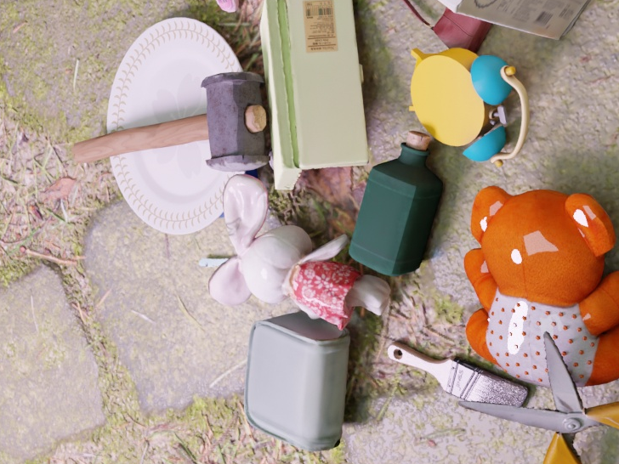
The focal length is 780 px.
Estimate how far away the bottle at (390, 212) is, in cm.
73.7
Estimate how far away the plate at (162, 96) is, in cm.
88.2
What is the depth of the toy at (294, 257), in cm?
78.2
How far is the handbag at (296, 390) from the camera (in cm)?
81.3
